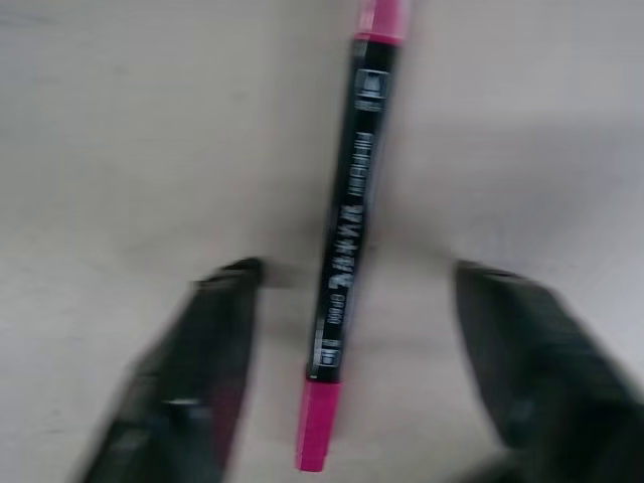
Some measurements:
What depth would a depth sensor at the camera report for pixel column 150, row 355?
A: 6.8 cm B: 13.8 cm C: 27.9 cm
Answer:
A
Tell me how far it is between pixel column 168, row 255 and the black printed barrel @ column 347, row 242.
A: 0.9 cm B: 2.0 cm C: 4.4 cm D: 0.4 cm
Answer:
C
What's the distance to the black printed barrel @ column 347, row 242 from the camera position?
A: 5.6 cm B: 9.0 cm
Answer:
B
